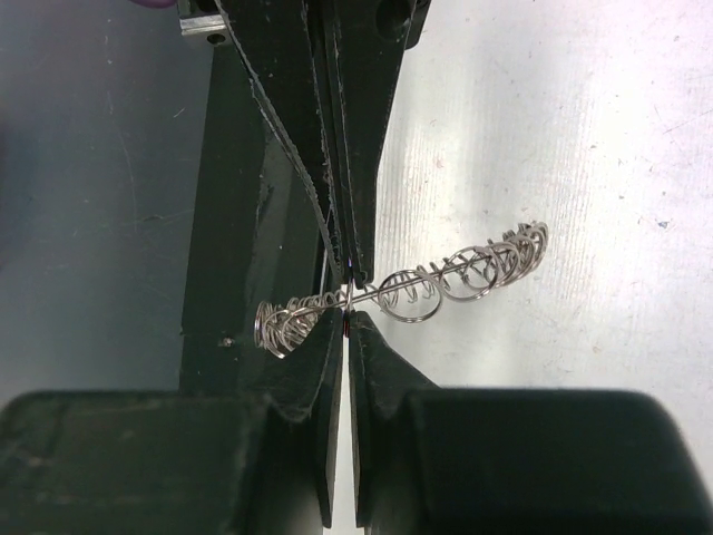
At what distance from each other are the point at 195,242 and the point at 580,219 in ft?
1.080

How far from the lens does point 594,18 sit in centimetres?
30.4

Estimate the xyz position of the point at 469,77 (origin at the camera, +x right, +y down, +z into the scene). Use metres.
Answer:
(0.088, -0.144, 0.333)

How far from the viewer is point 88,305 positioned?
46.4 centimetres

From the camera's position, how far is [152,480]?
29 mm

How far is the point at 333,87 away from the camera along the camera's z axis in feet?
0.345

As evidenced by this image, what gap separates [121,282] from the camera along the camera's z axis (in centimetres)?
44.9

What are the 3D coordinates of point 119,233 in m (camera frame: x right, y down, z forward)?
(-0.243, -0.034, 0.451)

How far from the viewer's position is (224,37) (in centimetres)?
14.4

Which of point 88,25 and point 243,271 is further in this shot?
point 88,25

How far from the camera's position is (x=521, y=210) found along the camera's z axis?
0.318m

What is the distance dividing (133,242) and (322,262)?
212 millimetres

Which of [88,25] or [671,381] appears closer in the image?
[671,381]

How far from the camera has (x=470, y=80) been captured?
332 millimetres

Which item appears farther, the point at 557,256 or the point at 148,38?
the point at 148,38

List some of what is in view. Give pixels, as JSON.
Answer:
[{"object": "keyring", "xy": [446, 273]}]

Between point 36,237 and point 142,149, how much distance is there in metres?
0.178
